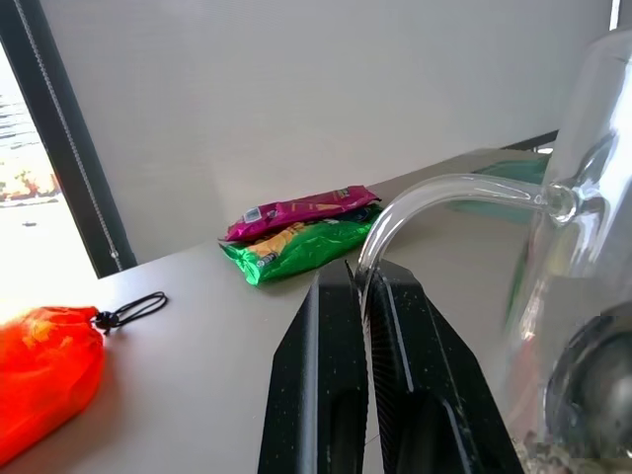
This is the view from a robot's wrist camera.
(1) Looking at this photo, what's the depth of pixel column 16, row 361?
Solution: roughly 240 millimetres
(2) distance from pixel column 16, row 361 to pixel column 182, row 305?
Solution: roughly 158 millimetres
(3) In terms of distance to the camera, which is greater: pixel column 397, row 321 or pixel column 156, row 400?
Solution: pixel column 156, row 400
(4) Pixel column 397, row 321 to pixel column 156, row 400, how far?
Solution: roughly 252 millimetres
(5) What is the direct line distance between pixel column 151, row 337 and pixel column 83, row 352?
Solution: roughly 83 millimetres
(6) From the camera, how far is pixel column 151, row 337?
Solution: roughly 345 millimetres
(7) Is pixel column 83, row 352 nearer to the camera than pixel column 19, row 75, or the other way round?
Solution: pixel column 83, row 352
